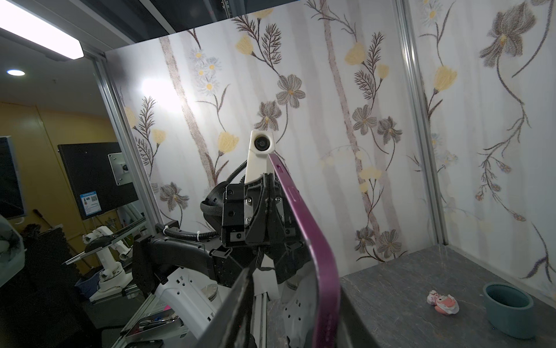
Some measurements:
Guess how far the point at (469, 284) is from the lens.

Around 57.5 cm.

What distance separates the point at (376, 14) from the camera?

Close to 69.0 cm.

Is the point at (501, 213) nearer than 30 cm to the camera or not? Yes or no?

No

